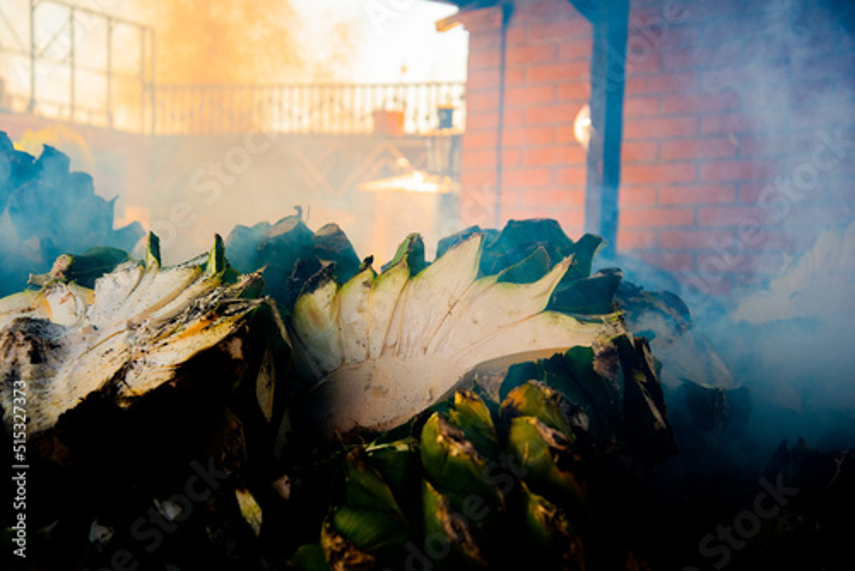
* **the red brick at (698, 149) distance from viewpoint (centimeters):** 228.2
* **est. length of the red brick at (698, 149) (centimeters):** 23.0
